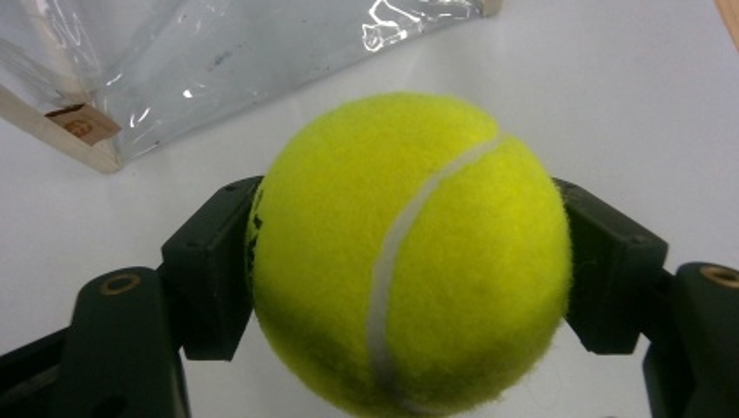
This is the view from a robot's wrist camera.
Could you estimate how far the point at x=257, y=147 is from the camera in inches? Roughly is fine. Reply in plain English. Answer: The point at x=257, y=147 lies at roughly 9 in from the camera.
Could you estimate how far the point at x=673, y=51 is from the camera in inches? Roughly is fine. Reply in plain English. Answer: The point at x=673, y=51 lies at roughly 8 in from the camera.
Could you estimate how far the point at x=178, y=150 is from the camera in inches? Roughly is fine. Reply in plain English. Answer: The point at x=178, y=150 lies at roughly 9 in from the camera.
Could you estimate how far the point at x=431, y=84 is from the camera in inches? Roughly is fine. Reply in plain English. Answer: The point at x=431, y=84 lies at roughly 9 in from the camera.
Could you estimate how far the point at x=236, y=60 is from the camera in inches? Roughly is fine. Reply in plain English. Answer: The point at x=236, y=60 lies at roughly 9 in from the camera.
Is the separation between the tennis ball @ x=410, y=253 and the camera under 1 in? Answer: no
